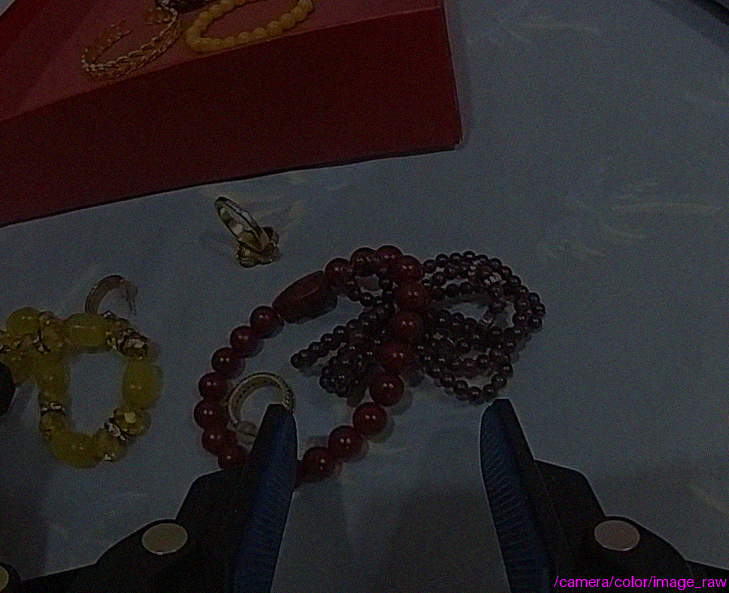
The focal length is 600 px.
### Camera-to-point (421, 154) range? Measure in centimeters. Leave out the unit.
19.0

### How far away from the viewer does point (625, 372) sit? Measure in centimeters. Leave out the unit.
13.2

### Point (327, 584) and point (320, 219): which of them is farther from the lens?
point (320, 219)

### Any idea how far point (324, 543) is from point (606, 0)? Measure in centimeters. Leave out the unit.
23.4

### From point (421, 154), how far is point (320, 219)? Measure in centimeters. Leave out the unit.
3.9

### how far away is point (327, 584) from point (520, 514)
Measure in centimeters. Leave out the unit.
5.5

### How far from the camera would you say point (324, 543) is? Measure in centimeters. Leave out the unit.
12.7

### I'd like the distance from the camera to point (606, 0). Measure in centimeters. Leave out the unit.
22.3

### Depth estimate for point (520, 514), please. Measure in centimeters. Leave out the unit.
8.7

